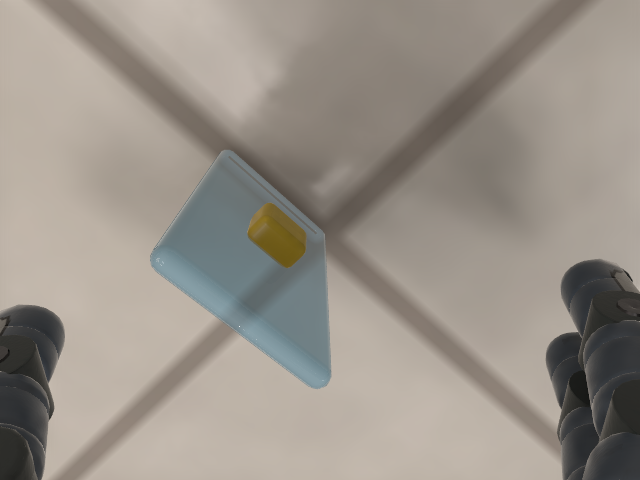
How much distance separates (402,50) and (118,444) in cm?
18.6

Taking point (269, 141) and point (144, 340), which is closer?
point (269, 141)

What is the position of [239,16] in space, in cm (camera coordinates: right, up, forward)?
(-2.3, 6.3, 14.1)

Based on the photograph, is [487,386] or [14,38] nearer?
[14,38]

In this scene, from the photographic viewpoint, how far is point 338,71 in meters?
0.15

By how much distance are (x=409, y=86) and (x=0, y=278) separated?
0.15 m

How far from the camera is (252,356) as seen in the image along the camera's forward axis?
18.9 cm

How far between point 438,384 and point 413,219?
7.1cm

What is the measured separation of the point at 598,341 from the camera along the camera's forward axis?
8.6 centimetres

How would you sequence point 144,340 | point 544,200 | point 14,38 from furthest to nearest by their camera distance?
point 144,340 > point 544,200 > point 14,38

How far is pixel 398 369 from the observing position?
0.19 metres

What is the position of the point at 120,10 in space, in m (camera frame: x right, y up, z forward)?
(-0.056, 0.064, 0.140)

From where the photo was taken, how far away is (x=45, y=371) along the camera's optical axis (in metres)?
0.10

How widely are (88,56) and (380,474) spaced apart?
7.59 inches

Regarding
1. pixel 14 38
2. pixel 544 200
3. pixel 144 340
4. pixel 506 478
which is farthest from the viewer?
pixel 506 478

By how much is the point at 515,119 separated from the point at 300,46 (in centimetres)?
6.9

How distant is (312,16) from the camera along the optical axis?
14.1cm

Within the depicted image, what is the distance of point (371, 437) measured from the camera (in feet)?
0.68

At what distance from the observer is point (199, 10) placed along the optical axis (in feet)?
0.46

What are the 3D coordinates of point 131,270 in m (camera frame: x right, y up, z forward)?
(-0.065, -0.011, 0.173)

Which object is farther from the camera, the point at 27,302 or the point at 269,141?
the point at 27,302

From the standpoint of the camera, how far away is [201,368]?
191 mm

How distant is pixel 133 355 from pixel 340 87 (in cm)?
12.3
